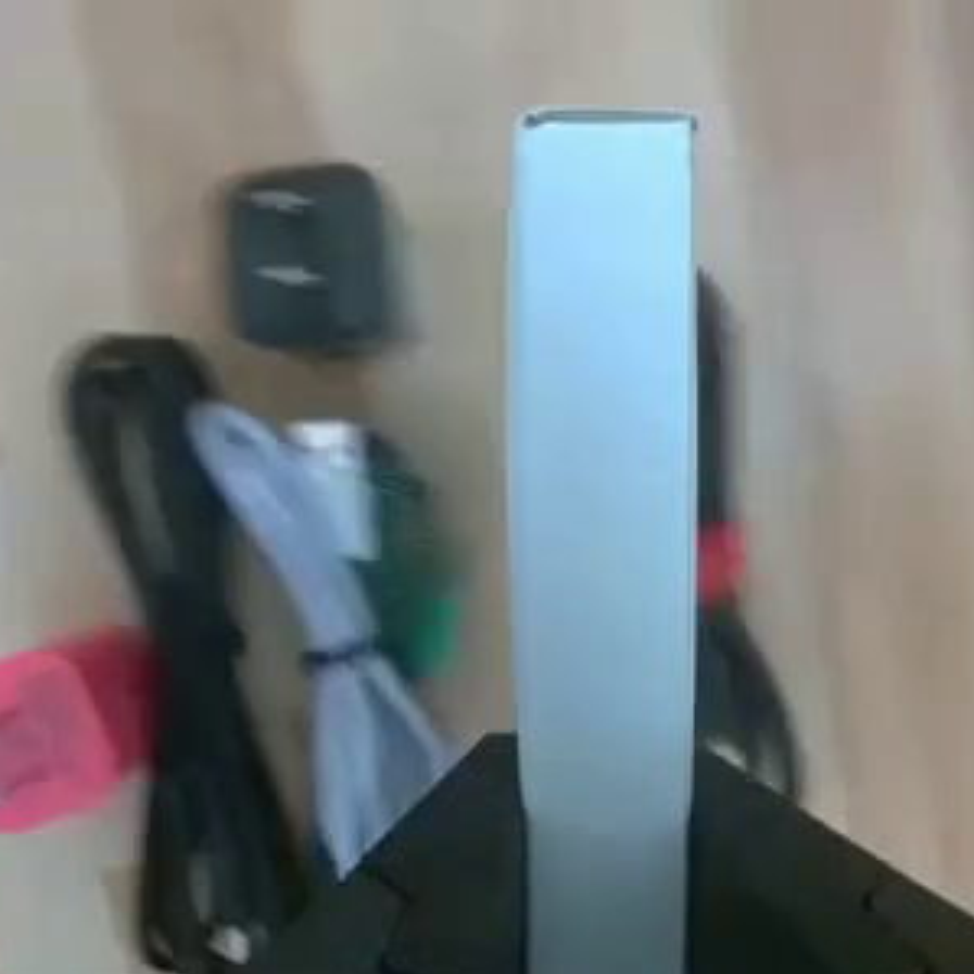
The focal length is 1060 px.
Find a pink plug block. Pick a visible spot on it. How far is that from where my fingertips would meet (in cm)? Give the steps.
Where the fingertips would meet: pixel (591, 773), depth ~ 10.9 cm
Pink plug block: pixel (40, 731), depth ~ 21.2 cm
Forward = object depth - fingertip depth = 21.2 - 10.9 = 10.3 cm
Right of the fingertips ~ -10.1 cm
Down from the fingertips ~ 0.9 cm
Straight-line distance = sqrt(forward**2 + right**2 + down**2) = sqrt(10.3**2 + (-10.1)**2 + 0.9**2) = 14.5 cm
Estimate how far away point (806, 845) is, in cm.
7.9
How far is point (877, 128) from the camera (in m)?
0.23
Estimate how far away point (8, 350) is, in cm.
24.2
